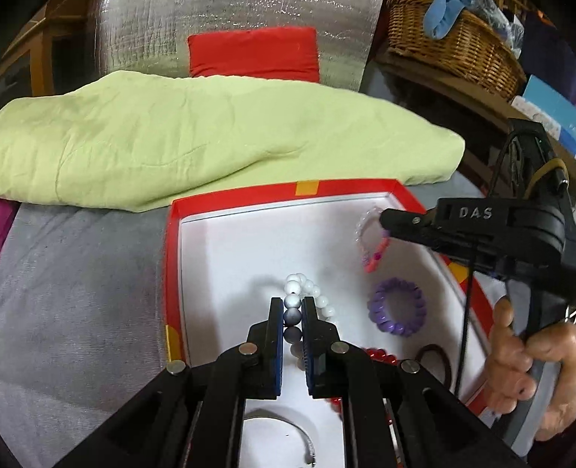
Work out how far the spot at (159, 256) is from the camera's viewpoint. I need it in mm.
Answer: Approximately 188 mm
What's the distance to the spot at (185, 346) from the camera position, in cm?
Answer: Approximately 13.2 cm
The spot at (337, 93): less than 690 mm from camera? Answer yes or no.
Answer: Yes
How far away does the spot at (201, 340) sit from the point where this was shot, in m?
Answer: Approximately 0.140 m
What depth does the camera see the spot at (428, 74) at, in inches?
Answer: Approximately 18.1 in
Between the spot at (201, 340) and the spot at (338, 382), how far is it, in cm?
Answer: Approximately 11.0 cm
